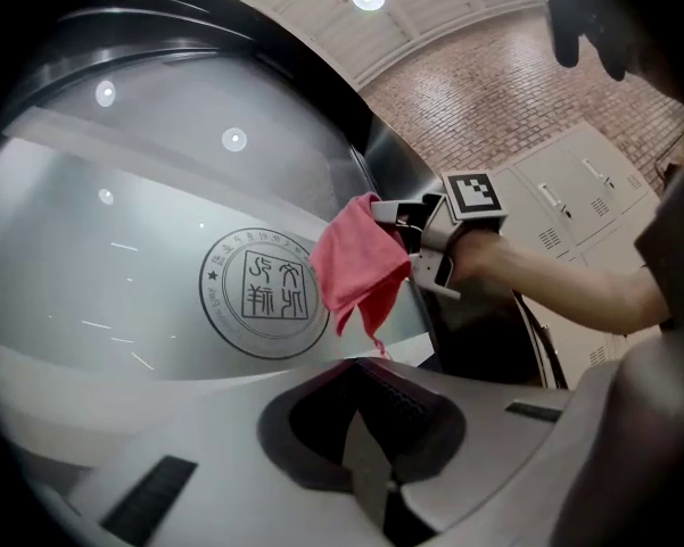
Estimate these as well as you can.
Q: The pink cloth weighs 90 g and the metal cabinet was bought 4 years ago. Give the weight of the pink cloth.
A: 90 g.
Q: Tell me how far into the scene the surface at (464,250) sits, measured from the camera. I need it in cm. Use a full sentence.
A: The range from the camera to the surface at (464,250) is 17.2 cm.
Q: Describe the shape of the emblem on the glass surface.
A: The emblem is round, with a square design in its middle.
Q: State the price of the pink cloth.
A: The photo can't tell that.
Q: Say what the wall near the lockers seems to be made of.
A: Brick.
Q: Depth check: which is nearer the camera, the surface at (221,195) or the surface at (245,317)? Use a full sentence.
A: Of the surface at (221,195) and the surface at (245,317), the one in front from the camera's view is the surface at (245,317).
